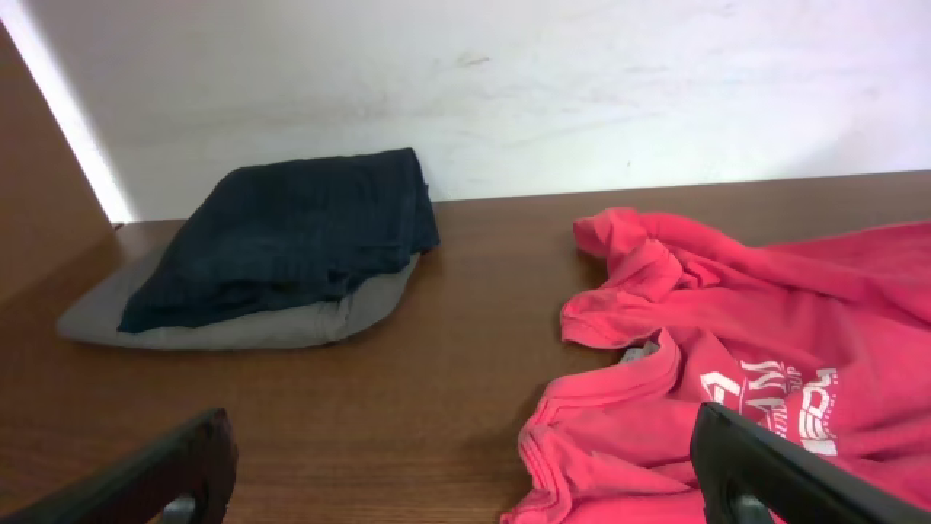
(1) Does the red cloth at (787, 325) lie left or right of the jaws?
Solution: Right
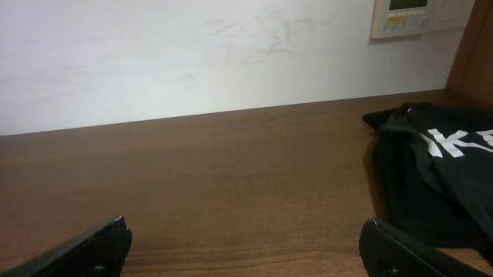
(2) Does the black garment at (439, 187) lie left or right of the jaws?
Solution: Right
